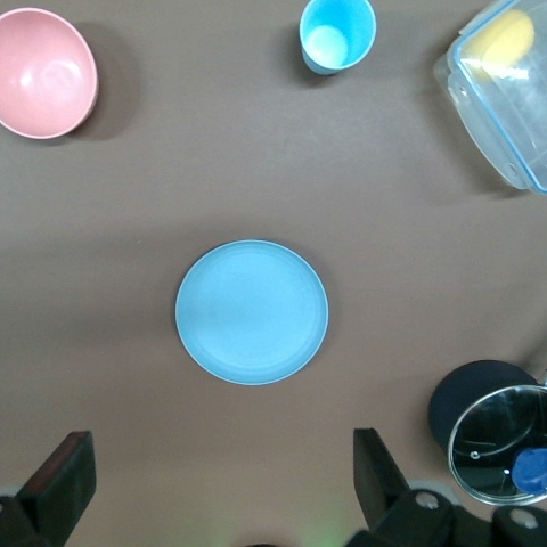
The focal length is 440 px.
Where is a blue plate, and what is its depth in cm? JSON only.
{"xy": [250, 302], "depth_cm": 60.6}
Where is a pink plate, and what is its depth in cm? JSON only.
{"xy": [35, 71], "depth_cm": 53.7}
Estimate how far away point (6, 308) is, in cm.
61.7
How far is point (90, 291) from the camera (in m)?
0.610
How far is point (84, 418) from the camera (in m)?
0.651
